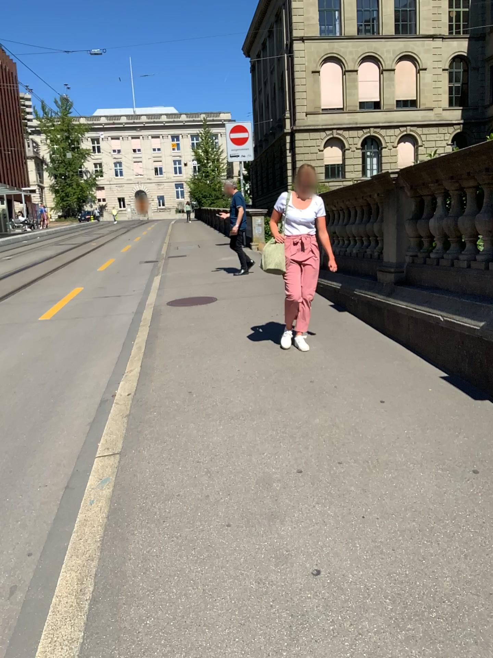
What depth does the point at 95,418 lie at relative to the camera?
3691 millimetres

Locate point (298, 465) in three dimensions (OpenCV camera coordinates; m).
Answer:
(0.26, 0.72, 2.88)

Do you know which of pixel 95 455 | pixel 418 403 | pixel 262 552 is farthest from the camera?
pixel 418 403

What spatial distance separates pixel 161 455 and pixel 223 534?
90 centimetres

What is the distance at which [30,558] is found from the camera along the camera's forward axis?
2430mm

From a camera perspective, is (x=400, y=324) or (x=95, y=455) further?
(x=400, y=324)

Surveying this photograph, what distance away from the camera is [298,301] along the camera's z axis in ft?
16.2

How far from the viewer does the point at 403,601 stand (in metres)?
1.88

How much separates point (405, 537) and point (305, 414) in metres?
1.39

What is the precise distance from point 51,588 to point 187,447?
113 cm

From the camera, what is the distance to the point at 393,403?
3.59 m

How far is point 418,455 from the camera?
288 centimetres

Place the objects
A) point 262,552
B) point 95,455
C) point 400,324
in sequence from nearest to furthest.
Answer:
point 262,552
point 95,455
point 400,324

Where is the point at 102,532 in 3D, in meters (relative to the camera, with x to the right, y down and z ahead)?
(-0.65, 0.91, 2.45)

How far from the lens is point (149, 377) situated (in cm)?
449

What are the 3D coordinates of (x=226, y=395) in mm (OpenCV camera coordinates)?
(-157, 500, 3990)

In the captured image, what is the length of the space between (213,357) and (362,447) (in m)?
2.16

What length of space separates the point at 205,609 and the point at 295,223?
3.54 meters

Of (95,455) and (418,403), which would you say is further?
(418,403)

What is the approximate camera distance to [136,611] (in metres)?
1.94

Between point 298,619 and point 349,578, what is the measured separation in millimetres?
272

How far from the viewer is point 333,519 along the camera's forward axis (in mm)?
2375

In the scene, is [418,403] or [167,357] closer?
[418,403]
